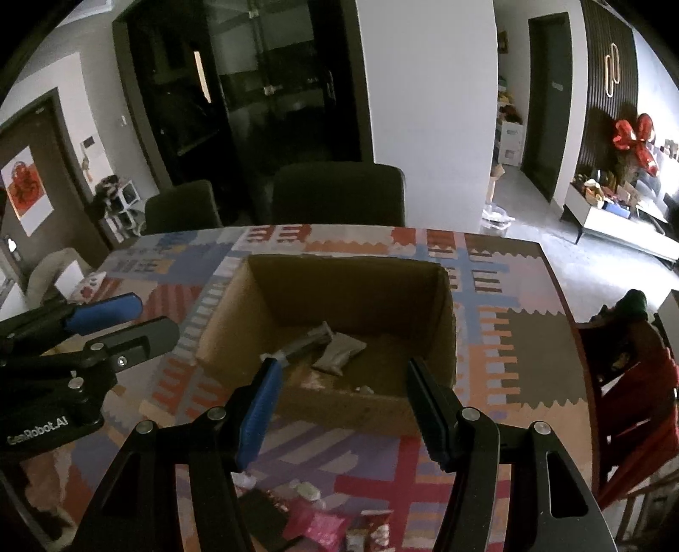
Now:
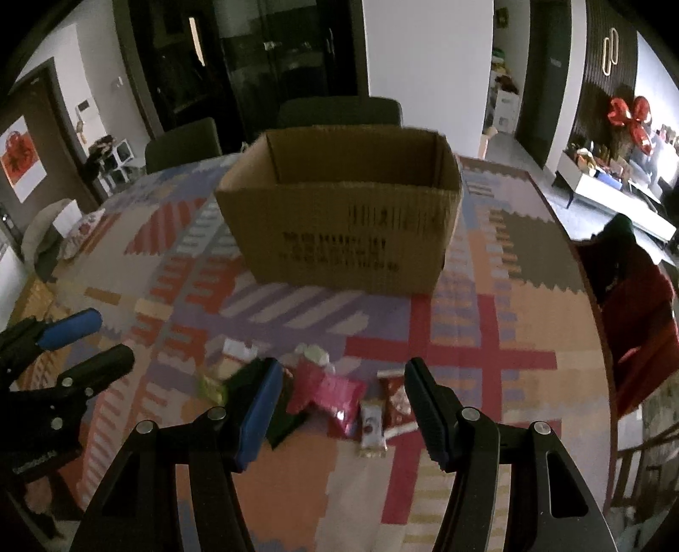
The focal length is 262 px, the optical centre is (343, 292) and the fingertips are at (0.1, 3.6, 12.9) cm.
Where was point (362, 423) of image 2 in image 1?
[346, 548]
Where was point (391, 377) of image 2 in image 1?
[373, 515]
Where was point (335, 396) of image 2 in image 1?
[324, 530]
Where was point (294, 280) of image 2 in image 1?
[287, 416]
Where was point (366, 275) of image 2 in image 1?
[357, 414]
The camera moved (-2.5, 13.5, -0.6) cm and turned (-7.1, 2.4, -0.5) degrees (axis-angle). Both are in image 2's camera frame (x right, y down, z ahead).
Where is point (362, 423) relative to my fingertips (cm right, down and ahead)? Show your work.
Same point in image 1: (346, 548)
Lens distortion: too large to triangulate
Estimated depth ≈ 23.0 cm
Right of the camera ≈ 1.8 cm
Down from the camera ≈ 12.7 cm
From the fingertips = (right, down, depth) - fingertips = (1.8, 12.7, 23.0) - (0.1, 3.6, 12.9) = (1.7, 9.1, 10.1) cm
Between the fingers? no
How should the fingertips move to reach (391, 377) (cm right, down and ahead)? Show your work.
Same point in image 1: (373, 515)
Lens distortion: too large to triangulate
Estimated depth ≈ 24.2 cm
Right of the camera ≈ 4.6 cm
Down from the camera ≈ 8.3 cm
From the fingertips = (right, down, depth) - fingertips = (4.6, 8.3, 24.2) - (0.1, 3.6, 12.9) = (4.5, 4.7, 11.3) cm
Between the fingers? no
